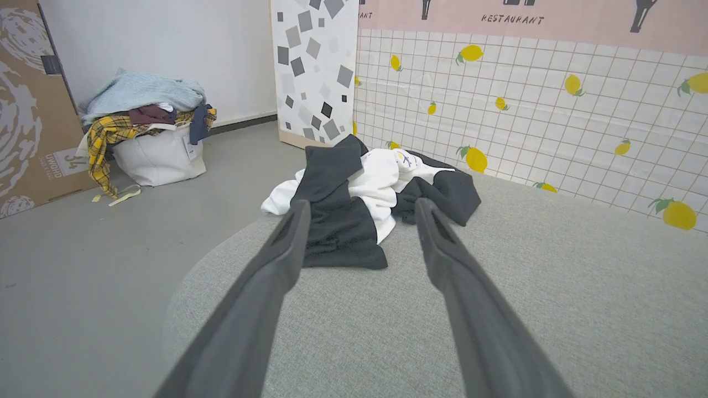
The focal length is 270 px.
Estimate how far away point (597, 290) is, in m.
0.264
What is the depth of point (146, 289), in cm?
70.3
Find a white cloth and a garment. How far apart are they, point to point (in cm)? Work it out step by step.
White cloth: pixel (391, 166), depth ≈ 35.7 cm
Garment: pixel (136, 90), depth ≈ 100.2 cm
Gap in the image plane ≈ 94.3 cm
Depth gap = 100.2 − 35.7 = 64.5 cm
Straight-line distance = √(gap in the image plane² + depth gap²) = √(94.3² + 64.5²) = 114.2 cm
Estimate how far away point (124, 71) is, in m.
1.086
